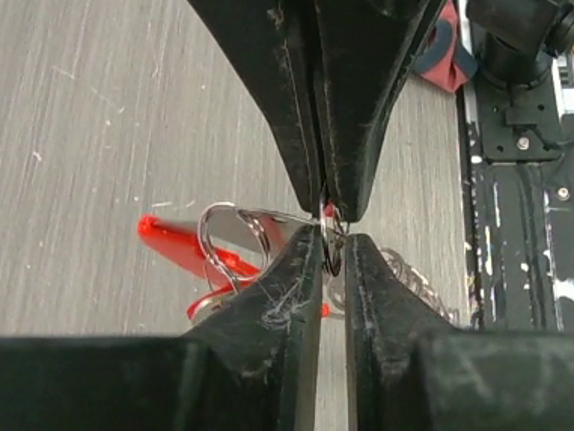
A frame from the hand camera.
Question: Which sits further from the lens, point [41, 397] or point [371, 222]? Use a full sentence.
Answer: Out of point [371, 222] and point [41, 397], the one further from the camera is point [371, 222].

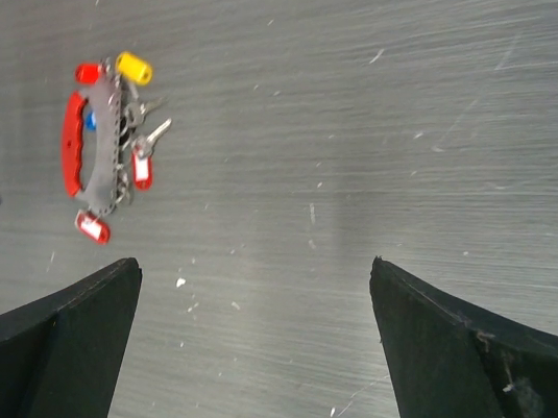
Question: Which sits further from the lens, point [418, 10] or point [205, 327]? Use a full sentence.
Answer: Out of point [205, 327] and point [418, 10], the one further from the camera is point [205, 327].

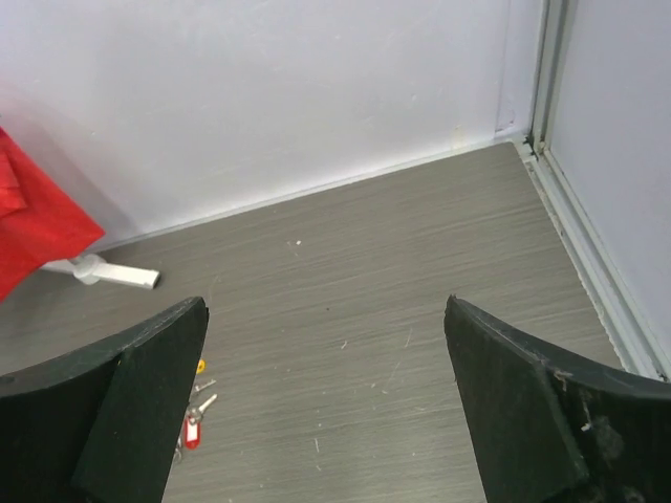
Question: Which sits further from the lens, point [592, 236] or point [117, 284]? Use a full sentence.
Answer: Out of point [117, 284] and point [592, 236], the one further from the camera is point [117, 284].

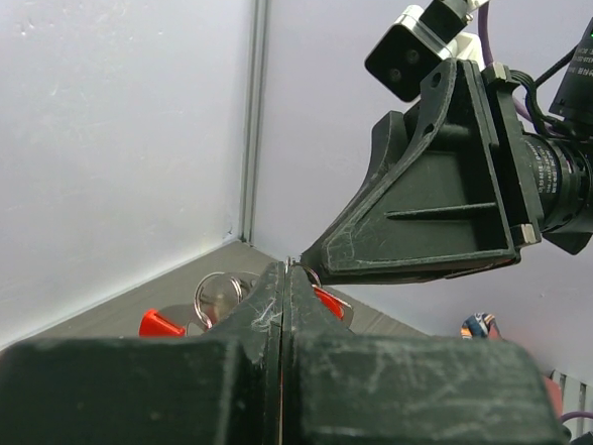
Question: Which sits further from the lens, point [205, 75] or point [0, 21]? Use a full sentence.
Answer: Out of point [0, 21] and point [205, 75], the one further from the camera is point [205, 75].

